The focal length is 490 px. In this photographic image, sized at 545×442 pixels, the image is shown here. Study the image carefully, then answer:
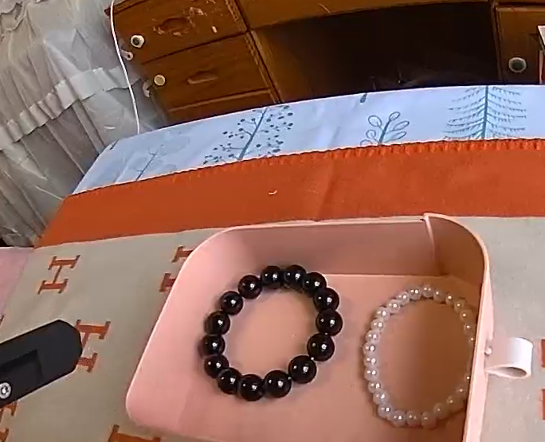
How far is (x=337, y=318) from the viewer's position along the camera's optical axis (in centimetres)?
25.9

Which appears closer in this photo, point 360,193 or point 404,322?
point 404,322

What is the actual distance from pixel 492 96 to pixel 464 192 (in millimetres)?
121

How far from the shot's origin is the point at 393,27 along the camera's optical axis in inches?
41.67

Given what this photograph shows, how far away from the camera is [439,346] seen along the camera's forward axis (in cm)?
23.1

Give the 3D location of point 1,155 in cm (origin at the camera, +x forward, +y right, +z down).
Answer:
(146.0, -91.3, -26.6)

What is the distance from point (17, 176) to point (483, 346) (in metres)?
1.649

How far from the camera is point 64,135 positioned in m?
1.319

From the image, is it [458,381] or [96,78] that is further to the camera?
[96,78]

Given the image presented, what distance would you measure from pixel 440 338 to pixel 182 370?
0.490ft

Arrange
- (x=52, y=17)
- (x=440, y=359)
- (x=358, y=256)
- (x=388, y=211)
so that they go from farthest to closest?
1. (x=52, y=17)
2. (x=388, y=211)
3. (x=358, y=256)
4. (x=440, y=359)

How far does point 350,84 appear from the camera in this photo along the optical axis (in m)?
1.262

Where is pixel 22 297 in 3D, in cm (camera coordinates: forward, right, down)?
(45.1, -25.9, 6.2)

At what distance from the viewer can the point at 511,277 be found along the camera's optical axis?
0.802ft

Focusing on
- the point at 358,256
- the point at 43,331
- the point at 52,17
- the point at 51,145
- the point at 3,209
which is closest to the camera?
the point at 43,331

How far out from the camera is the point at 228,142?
468 mm

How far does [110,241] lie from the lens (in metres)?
0.436

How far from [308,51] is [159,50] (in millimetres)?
354

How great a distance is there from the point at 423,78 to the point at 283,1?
0.449m

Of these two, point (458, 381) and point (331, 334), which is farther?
point (331, 334)

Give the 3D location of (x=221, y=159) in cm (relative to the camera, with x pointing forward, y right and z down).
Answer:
(44.9, -4.8, -5.7)

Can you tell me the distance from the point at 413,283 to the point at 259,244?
0.095 metres

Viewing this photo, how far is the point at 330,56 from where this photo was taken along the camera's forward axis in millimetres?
1199
